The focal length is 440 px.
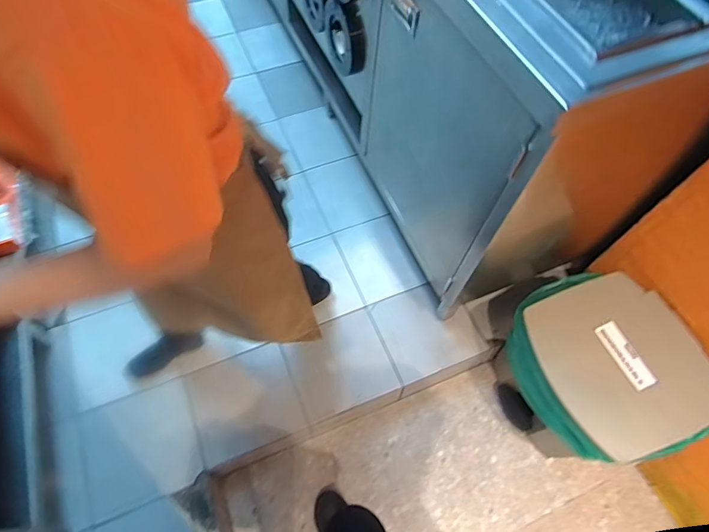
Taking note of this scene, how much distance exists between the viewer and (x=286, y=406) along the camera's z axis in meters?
1.235

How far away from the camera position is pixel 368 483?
1288mm

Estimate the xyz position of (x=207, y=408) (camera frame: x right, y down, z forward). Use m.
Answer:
(-0.415, 0.402, 1.227)

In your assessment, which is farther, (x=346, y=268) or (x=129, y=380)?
(x=346, y=268)

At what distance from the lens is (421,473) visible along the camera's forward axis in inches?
51.94

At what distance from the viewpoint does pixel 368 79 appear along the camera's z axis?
1232 mm

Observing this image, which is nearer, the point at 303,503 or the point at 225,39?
the point at 303,503

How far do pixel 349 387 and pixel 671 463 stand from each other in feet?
3.162

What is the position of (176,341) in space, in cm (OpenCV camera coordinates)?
(-52.5, 22.2, 127.7)

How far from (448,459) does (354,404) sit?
339 mm

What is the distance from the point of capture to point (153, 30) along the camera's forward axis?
30.1 cm

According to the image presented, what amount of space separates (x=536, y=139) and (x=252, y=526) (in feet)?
3.940

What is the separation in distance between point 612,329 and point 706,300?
234 mm

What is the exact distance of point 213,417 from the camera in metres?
1.217

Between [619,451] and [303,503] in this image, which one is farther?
[303,503]

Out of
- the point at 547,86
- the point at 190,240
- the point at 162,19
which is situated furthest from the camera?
the point at 547,86

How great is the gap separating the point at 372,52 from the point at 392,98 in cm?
14.2

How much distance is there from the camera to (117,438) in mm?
1189

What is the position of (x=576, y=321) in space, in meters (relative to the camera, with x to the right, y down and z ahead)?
(0.568, 0.143, 1.150)

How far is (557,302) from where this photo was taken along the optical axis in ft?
3.863

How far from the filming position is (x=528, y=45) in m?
0.665

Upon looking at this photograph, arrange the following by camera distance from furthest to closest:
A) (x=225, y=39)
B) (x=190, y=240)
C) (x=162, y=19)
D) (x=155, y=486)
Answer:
1. (x=225, y=39)
2. (x=155, y=486)
3. (x=190, y=240)
4. (x=162, y=19)

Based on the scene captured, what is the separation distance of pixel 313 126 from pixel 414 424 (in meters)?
1.124
